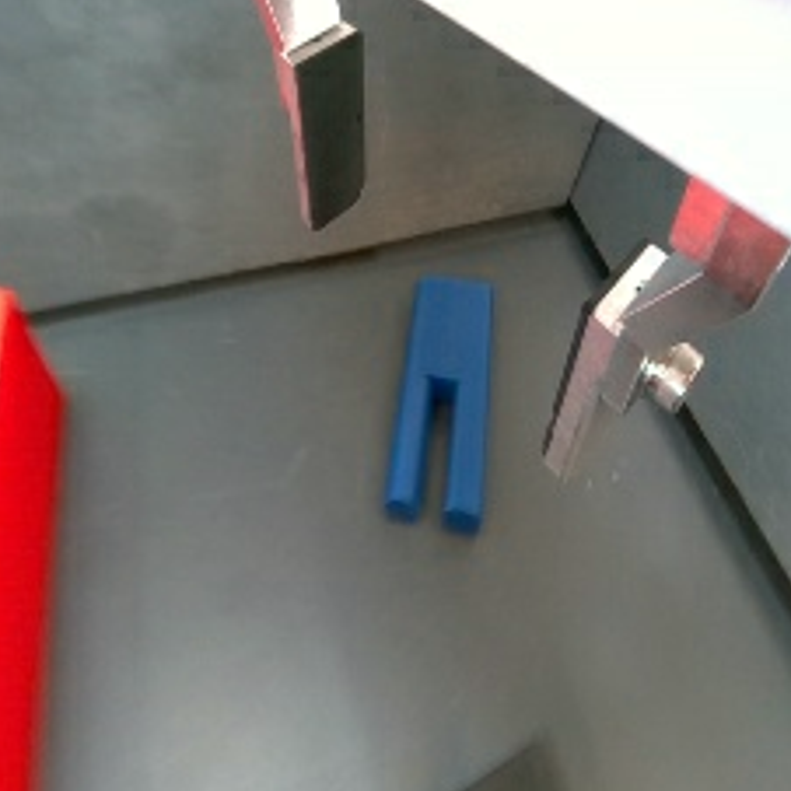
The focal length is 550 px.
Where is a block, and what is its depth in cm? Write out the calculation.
Pixel: (449, 344)
Opposite edges: (400, 400), (487, 407)
Apparent size = sqrt((487 - 400)^2 + (407 - 400)^2) = 87 px
Physical size: about 3.8 cm
Distance from the camera = focal length * physical size / apparent size = 550 * 3.8 / 87 = 24.0 cm
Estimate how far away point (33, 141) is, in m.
0.257
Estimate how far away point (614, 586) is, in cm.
21.8
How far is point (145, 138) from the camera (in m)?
0.266
